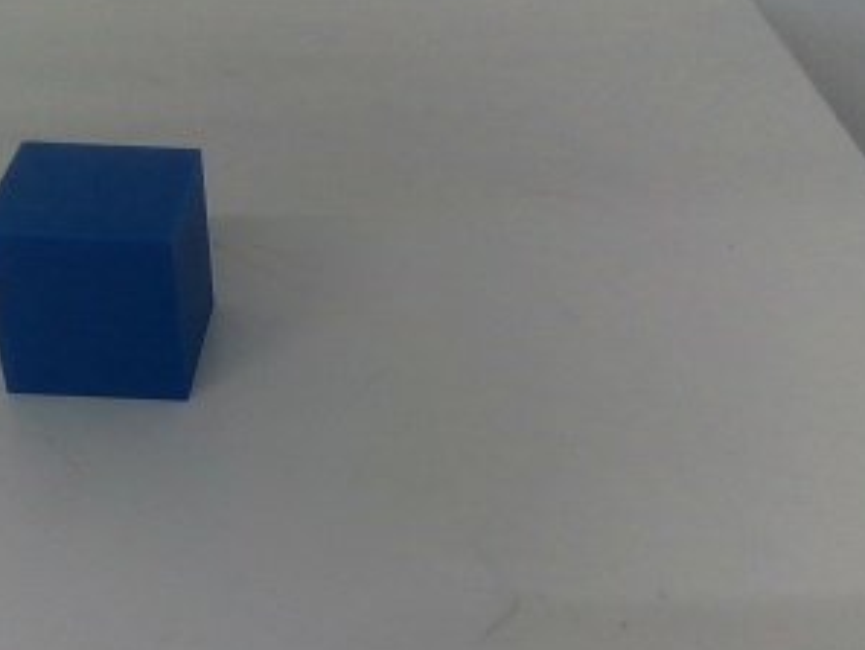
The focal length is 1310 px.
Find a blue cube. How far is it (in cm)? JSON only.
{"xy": [91, 269], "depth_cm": 34.0}
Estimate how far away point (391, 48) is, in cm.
56.0
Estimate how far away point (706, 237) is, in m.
0.436
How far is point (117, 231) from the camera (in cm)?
33.7
